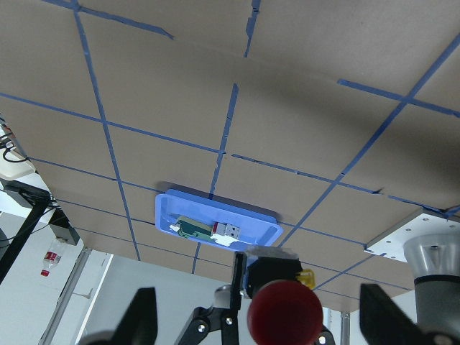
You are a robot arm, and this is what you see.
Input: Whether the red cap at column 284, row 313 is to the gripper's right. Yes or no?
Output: yes
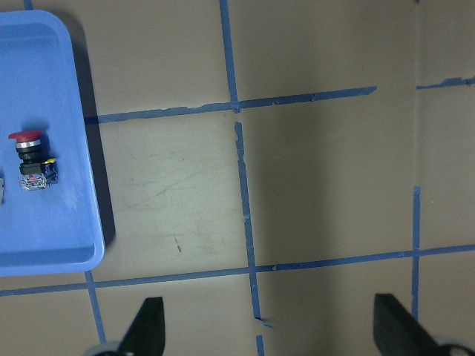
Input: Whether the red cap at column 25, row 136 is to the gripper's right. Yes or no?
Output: no
